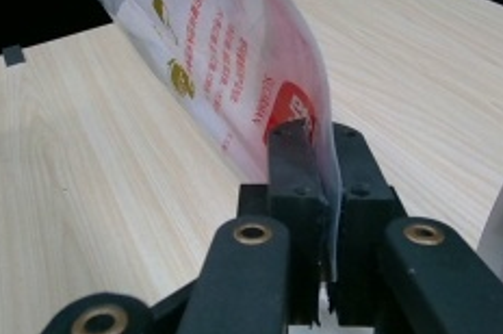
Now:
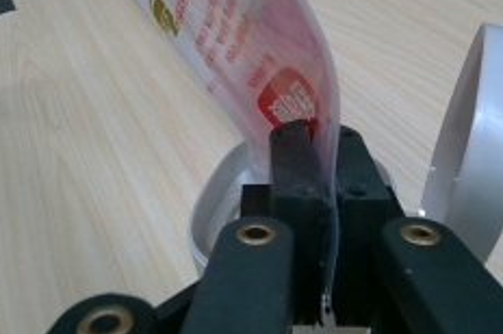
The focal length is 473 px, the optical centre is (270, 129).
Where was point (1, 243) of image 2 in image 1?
[0, 319]
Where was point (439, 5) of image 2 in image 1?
[452, 61]
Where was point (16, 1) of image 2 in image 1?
[26, 52]
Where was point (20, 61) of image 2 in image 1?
[28, 116]
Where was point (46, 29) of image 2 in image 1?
[55, 81]
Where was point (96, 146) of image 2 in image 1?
[103, 210]
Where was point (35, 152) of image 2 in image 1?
[40, 216]
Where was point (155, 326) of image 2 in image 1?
on the gripper
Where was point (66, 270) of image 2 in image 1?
out of view
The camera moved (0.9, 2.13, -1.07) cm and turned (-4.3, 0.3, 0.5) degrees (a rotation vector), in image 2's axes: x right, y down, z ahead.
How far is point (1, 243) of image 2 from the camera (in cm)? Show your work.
Match in image 1: (0, 319)
Lens distortion: small
Corrected for the turn = (0, 319) rotated by (4.3, -0.3, -0.5) degrees = (5, 282)
Parallax in y = 282 - 243 = 39 px
Pixels from centre = 282 - 129 = 153 px
Depth = (focal length * move down - pixels from centre * move ahead) / parallax = (473 * 2.13 - 153 * (-1.07)) / 39 = (1007.49 - (-163.71)) / 39 = 1171.2 / 39 = 30.0 cm
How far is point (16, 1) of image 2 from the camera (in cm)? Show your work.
Match in image 1: (26, 52)
Lens distortion: small
Corrected for the turn = (26, 52) rotated by (4.3, -0.3, -0.5) degrees = (18, 17)
Parallax in y = 17 - 1 = 16 px
Pixels from centre = 17 - 129 = -112 px
Depth = (focal length * move down - pixels from centre * move ahead) / parallax = (473 * 2.13 - (-112) * (-1.07)) / 16 = (1007.49 - 119.84) / 16 = 887.65 / 16 = 55.5 cm
